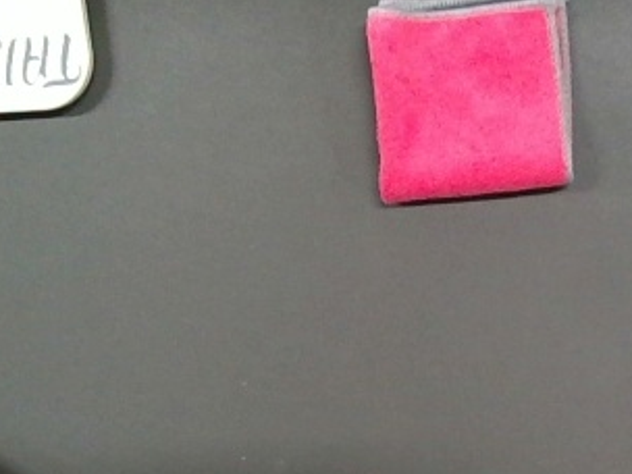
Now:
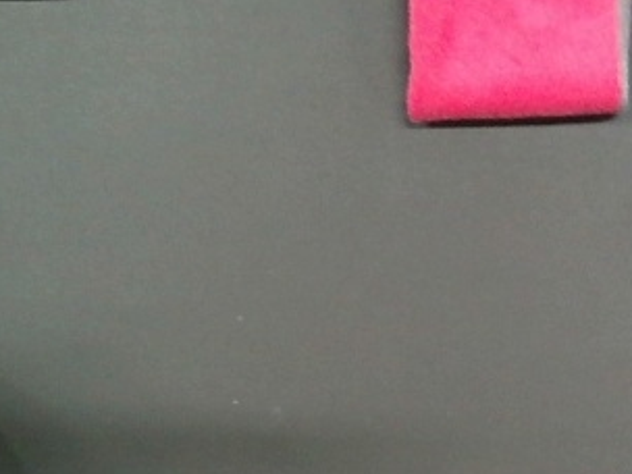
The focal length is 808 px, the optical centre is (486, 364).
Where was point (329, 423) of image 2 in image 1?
[328, 472]
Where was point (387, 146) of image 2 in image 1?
[365, 225]
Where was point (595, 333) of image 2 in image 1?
[561, 378]
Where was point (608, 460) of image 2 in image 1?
out of view
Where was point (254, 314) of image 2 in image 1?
[256, 379]
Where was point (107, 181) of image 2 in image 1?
[120, 270]
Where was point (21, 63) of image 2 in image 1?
[41, 172]
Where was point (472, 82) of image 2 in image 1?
[436, 166]
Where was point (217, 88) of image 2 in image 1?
[212, 183]
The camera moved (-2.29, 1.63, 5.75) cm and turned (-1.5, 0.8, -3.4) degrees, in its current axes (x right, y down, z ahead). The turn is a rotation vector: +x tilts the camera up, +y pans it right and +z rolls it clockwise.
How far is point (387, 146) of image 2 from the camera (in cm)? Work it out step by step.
Match in image 1: (365, 225)
Lens distortion: small
Corrected for the turn = (365, 225) rotated by (1.5, -0.8, 3.4) degrees = (362, 195)
Disparity in y = 195 - 146 = 49 px
Pixels from centre = 195 - 364 = -169 px
Depth = (focal length · move down - pixels from centre · move ahead) / disparity = (808 · 1.63 - (-169) · 5.75) / 49 = (1317.04 - (-971.75)) / 49 = 2288.79 / 49 = 46.7 cm
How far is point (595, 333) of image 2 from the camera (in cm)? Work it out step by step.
Match in image 1: (561, 378)
Lens distortion: small
Corrected for the turn = (561, 378) rotated by (1.5, -0.8, 3.4) degrees = (549, 361)
Disparity in x = 549 - 595 = -46 px
Pixels from centre = 549 - 486 = 63 px
Depth = (focal length · move right - pixels from centre · move ahead) / disparity = (808 · (-2.29) - 63 · 5.75) / (-46) = (-1850.32 - 362.25) / (-46) = -2212.57 / (-46) = 48.1 cm
